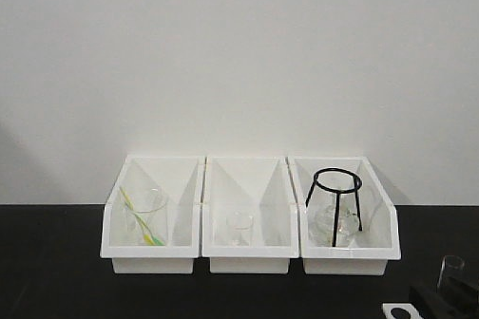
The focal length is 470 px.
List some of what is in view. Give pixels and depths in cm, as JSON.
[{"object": "clear glass flask", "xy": [323, 208], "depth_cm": 94.9}, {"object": "black wire tripod stand", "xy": [336, 180], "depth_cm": 92.1}, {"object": "small clear glass beaker", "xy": [239, 224], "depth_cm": 88.3}, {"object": "yellow green plastic dropper", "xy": [149, 235], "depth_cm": 84.2}]
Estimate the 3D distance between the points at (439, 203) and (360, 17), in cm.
43.0
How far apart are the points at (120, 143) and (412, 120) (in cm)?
56.6
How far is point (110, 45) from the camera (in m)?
0.831
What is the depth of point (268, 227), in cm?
89.2
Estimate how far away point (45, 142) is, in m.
0.918
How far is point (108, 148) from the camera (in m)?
0.911
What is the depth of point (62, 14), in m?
0.816
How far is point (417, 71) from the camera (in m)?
0.858
